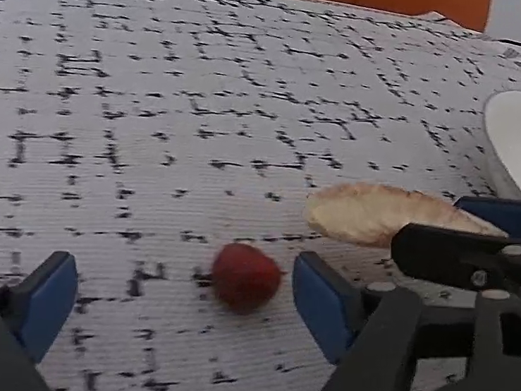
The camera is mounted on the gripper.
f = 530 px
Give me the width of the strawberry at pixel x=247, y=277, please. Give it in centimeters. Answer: 2.5 cm.
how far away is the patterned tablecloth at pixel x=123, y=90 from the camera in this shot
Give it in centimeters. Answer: 28.0 cm.
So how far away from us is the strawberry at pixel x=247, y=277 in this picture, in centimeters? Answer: 17.2 cm.
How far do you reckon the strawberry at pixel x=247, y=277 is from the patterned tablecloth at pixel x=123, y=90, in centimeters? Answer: 14.0 cm.
